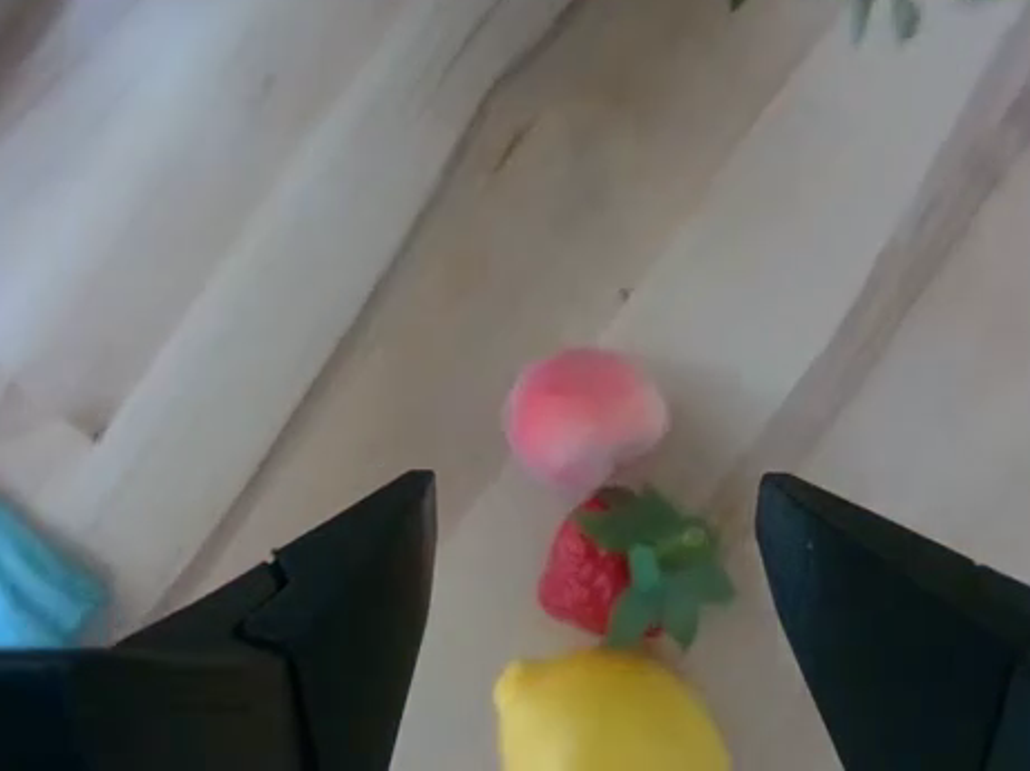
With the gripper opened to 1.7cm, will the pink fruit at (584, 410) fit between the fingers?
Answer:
no
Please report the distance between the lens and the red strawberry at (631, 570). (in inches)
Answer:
around 5.8in
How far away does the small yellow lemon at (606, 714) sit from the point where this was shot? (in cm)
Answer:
around 14.6cm
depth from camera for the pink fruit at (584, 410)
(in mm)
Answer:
around 153mm
